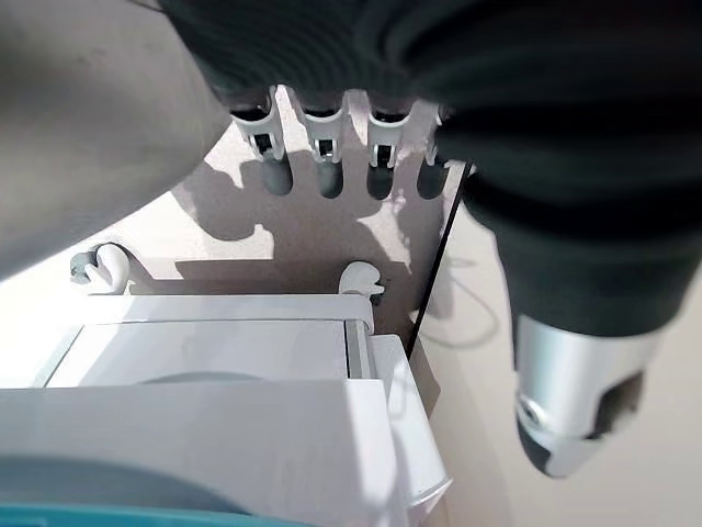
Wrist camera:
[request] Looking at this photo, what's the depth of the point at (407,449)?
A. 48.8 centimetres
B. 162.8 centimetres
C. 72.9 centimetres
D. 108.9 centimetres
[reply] A
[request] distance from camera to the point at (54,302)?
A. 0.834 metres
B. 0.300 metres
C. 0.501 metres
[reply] A
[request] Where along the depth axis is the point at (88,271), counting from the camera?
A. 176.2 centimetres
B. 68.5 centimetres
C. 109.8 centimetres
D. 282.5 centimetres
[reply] B
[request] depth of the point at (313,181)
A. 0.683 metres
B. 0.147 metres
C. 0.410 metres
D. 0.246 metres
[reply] A
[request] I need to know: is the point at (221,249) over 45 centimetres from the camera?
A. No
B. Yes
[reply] B
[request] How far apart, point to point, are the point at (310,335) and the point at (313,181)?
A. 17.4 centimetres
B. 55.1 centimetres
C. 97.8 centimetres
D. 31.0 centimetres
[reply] D
